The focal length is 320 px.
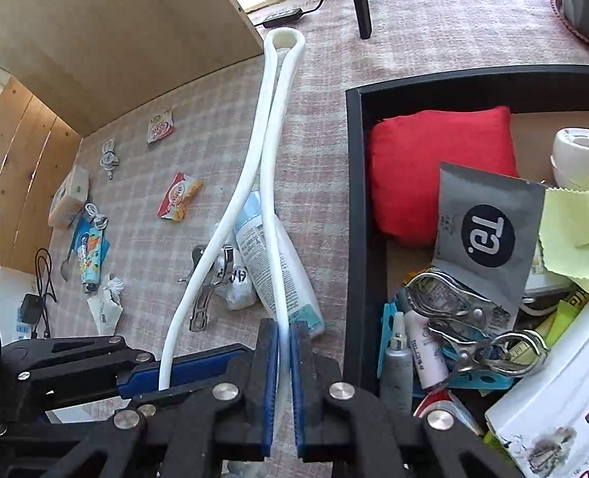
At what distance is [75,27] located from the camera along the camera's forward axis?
0.34 m

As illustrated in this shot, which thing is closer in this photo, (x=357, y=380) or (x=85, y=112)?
(x=357, y=380)

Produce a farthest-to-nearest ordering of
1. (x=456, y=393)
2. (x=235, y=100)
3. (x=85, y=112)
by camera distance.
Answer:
(x=85, y=112), (x=235, y=100), (x=456, y=393)

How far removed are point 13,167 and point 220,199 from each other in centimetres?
55.5

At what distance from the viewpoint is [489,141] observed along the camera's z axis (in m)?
0.21

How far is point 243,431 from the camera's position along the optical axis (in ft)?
0.23

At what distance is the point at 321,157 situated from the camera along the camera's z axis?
31.6 cm

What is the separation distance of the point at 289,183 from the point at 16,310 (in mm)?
643

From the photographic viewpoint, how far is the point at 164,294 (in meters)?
0.35

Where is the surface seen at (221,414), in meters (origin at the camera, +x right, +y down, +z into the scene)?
(-0.018, 0.044, 0.071)

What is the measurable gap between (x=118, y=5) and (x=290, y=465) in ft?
1.94

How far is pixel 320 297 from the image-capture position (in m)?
0.28

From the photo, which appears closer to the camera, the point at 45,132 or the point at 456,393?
the point at 456,393

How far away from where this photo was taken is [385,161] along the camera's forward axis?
0.795 ft

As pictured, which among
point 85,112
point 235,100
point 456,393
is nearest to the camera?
point 456,393

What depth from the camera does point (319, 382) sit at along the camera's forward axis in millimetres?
86

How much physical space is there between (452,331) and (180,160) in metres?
0.37

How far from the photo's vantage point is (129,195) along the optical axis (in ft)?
1.46

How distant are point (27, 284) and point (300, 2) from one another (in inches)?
29.89

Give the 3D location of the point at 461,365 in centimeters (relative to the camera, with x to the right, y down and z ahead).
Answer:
(10.8, 8.0, 17.6)

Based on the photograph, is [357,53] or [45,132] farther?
[45,132]

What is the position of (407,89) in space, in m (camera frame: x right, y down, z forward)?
(0.099, -0.131, 0.248)

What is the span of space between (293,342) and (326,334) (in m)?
0.16
